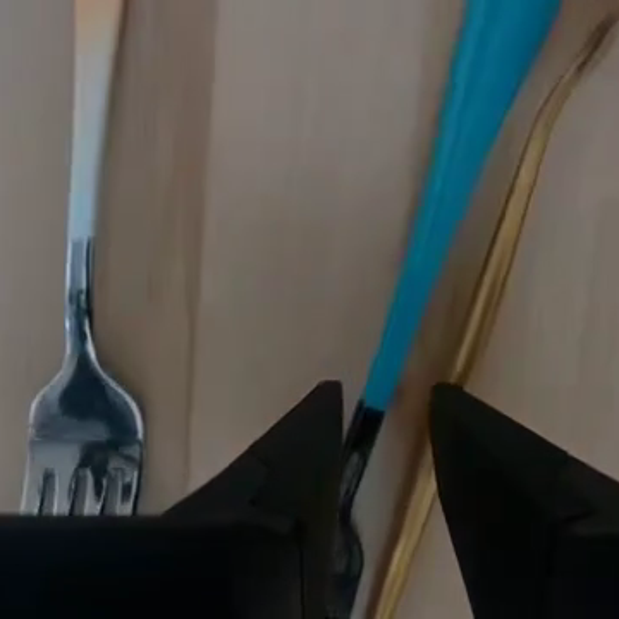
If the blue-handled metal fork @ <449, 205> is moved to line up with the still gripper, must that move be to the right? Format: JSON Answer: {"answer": false}
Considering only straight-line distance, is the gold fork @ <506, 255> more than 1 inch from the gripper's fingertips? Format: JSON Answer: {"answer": true}
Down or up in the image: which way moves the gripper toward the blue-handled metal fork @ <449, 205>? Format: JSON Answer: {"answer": "up"}
